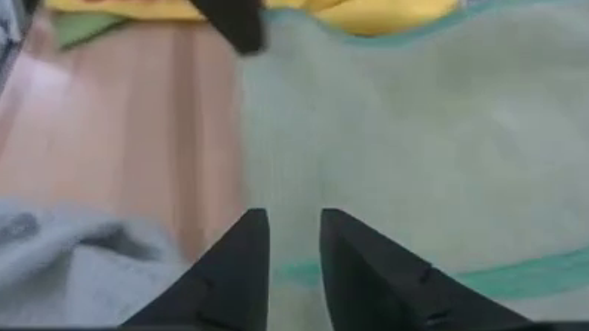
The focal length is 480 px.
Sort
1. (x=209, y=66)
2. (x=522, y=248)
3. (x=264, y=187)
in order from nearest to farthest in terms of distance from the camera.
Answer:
(x=522, y=248) < (x=264, y=187) < (x=209, y=66)

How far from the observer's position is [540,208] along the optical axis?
18.1 centimetres

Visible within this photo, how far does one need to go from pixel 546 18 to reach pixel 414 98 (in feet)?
0.27

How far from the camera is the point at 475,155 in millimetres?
203

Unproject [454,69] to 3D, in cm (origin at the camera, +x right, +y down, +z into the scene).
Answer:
(7.5, -4.6, 23.3)

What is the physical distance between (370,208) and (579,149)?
0.09 m

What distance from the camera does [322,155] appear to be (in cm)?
20.9

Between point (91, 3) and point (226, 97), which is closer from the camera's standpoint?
point (226, 97)

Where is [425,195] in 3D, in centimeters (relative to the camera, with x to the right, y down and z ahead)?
(5.0, 1.1, 19.2)

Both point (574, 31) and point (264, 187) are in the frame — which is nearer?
point (264, 187)

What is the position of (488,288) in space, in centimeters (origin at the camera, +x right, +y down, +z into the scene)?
(6.2, 4.0, 16.3)

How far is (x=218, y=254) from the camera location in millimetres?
80

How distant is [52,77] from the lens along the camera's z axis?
1.009 feet

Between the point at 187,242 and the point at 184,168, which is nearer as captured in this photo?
the point at 187,242

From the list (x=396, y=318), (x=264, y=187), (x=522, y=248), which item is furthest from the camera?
(x=264, y=187)

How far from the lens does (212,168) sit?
223 millimetres

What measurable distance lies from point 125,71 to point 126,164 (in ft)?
0.29

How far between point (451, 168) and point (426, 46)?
0.243 feet

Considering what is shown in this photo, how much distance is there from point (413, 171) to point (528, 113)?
58mm

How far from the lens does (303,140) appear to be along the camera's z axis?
0.692 ft

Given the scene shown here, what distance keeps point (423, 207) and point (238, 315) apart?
5.49 inches

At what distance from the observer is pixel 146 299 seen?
15.6 centimetres

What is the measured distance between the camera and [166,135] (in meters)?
0.24
